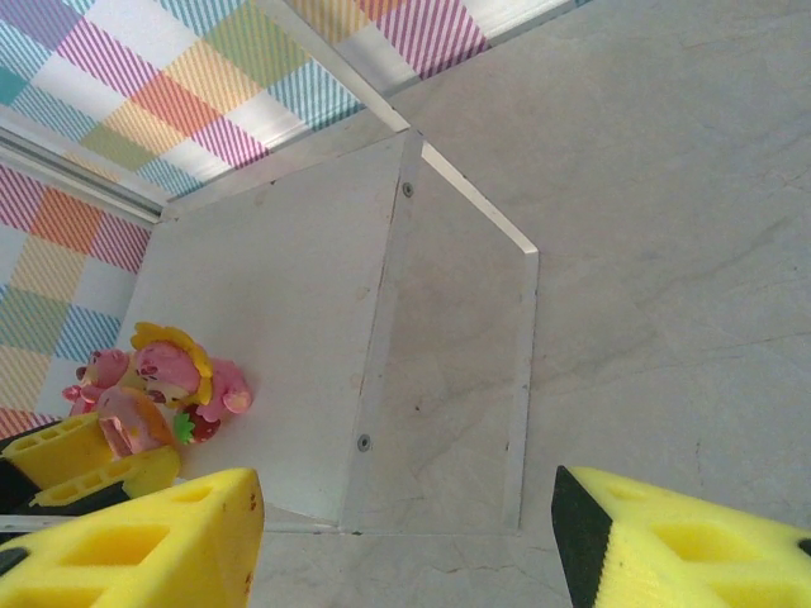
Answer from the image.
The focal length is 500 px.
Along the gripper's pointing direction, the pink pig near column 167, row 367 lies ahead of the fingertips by 13.6 cm.
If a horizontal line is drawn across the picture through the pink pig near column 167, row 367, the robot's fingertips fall below it.
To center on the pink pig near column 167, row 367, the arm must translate left.
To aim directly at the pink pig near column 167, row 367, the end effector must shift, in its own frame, down.
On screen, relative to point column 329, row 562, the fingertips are higher.
